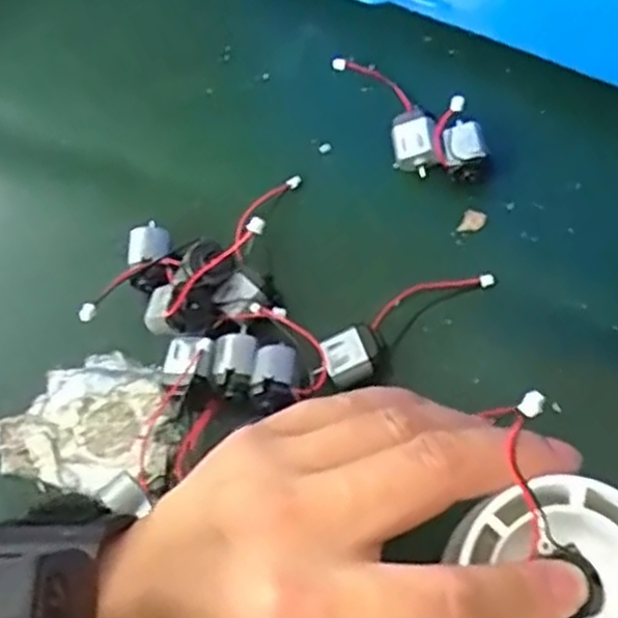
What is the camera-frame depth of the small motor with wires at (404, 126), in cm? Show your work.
Edge pixels: (344, 58), (421, 178)
True size parallel to the image plane ≈ 6.2 cm
Apparent size = √((421 − 344)² + (178 − 58)²) = 143 px
Focal length ≈ 770 px
Depth = focal length × true size / apparent size = 770 × 6.2 / 143 = 33.4 cm
